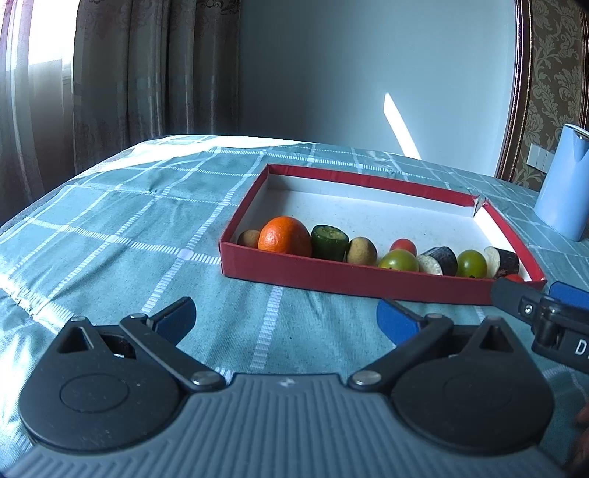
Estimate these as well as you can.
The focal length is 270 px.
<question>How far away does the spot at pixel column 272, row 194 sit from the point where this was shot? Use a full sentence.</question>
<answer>The distance between the lens and the spot at pixel column 272, row 194 is 13.2 inches.</answer>
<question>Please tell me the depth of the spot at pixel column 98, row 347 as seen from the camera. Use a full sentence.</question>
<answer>The scene depth at the spot at pixel column 98, row 347 is 2.5 inches.</answer>
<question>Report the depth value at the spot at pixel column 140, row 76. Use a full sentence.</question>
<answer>Relative to the camera, the spot at pixel column 140, row 76 sits at a depth of 25.7 inches.</answer>
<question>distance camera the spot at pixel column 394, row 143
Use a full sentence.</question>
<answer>The depth of the spot at pixel column 394, row 143 is 40.5 inches.</answer>
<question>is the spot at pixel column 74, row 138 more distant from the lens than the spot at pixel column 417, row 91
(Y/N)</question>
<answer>N</answer>
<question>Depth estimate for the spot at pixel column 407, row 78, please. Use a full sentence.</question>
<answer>The z-distance from the camera to the spot at pixel column 407, row 78 is 34.5 inches.</answer>
